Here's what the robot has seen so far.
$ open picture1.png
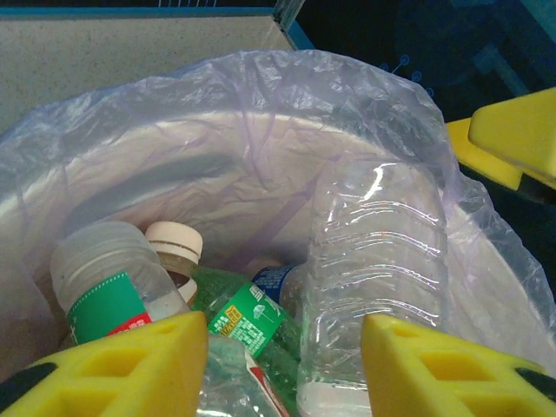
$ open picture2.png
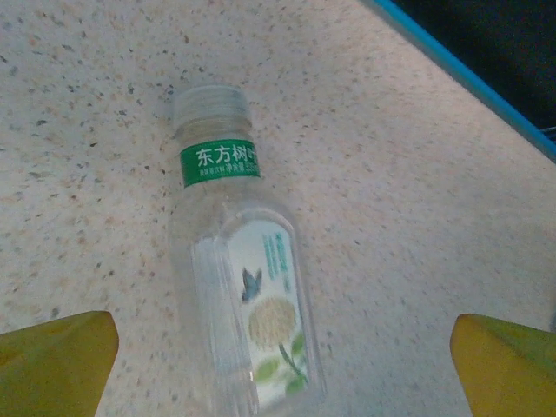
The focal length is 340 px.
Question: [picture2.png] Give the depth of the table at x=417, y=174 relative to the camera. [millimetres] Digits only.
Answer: 293

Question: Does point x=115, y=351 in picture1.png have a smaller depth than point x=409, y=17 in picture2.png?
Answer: Yes

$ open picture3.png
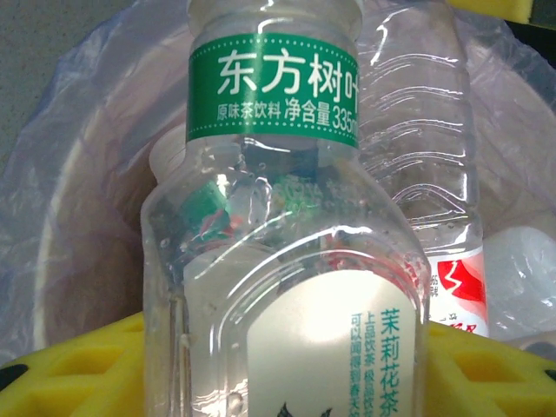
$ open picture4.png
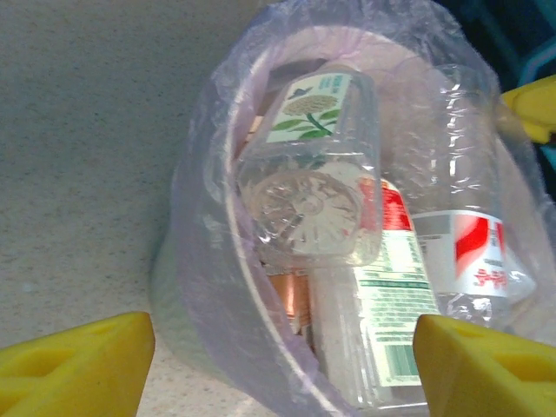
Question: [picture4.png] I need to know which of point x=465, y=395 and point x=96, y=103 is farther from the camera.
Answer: point x=96, y=103

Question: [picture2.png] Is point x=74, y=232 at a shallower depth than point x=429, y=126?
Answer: Yes

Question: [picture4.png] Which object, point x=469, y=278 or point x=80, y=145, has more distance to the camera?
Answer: point x=80, y=145

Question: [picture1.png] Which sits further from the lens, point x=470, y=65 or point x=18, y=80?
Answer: point x=470, y=65

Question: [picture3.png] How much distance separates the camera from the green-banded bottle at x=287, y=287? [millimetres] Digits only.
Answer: 57

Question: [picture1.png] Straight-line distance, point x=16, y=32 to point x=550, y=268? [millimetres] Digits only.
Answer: 836

